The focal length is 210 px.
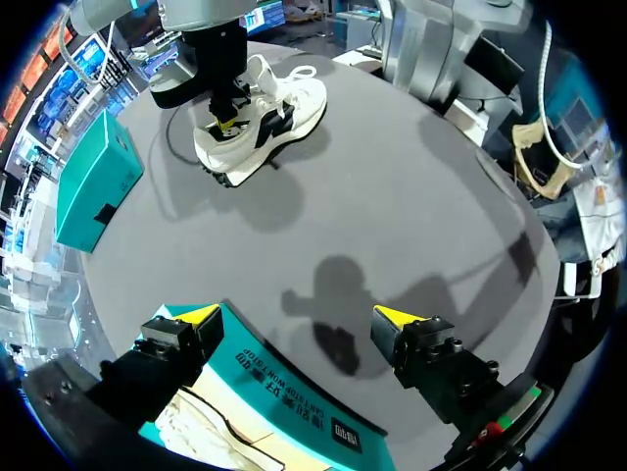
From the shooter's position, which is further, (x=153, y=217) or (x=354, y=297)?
(x=153, y=217)

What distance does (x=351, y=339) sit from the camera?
0.270 metres

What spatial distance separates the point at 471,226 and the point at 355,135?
28.4cm

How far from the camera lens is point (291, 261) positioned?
1.009 ft

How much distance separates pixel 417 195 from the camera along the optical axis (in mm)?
320

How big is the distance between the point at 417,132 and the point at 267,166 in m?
0.319

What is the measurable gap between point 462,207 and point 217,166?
0.442 meters

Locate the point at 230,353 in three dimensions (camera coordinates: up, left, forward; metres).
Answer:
(-0.132, 0.085, 0.192)

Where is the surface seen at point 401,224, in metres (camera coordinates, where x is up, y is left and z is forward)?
(0.017, -0.151, 0.310)

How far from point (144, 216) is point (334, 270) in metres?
0.414

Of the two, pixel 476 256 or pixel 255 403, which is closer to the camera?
pixel 255 403

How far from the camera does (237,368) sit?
0.577ft

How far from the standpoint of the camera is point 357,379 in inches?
9.90

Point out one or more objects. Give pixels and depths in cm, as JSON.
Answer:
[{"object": "white shoe", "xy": [295, 103], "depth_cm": 31.7}]

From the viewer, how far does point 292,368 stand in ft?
0.864

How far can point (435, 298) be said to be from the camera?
27.3 cm

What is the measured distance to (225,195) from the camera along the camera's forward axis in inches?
13.64

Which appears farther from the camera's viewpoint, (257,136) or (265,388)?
(257,136)
